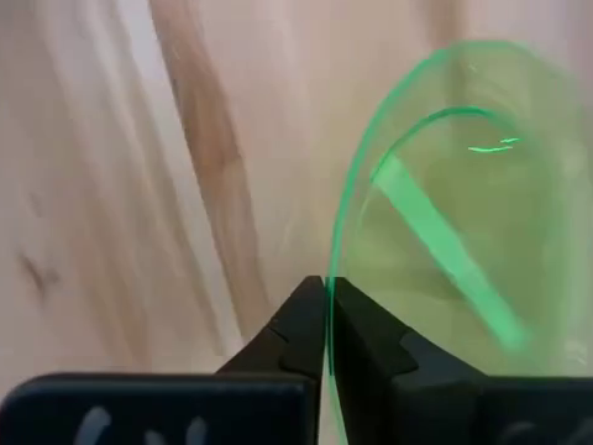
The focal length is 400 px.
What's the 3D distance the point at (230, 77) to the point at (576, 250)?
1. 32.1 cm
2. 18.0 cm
2.
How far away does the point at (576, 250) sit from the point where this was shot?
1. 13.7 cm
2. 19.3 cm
2.
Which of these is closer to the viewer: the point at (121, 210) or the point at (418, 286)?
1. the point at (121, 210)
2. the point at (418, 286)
1.
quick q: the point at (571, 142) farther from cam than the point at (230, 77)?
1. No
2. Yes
2.
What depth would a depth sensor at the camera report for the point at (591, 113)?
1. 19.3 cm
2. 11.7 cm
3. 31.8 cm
1.
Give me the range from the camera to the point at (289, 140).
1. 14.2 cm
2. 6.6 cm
1.
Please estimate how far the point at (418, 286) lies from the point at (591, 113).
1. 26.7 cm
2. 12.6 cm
2.
